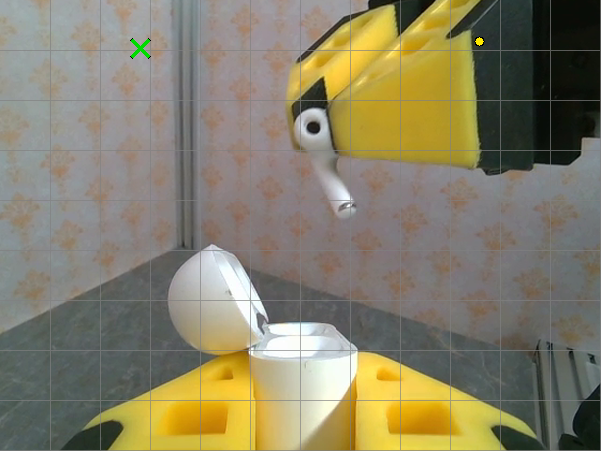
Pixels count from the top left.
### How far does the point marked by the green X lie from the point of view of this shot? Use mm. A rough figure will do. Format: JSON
{"result_mm": 747}

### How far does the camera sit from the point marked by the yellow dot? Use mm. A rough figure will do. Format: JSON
{"result_mm": 105}

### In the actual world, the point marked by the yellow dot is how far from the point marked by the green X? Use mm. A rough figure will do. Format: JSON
{"result_mm": 771}

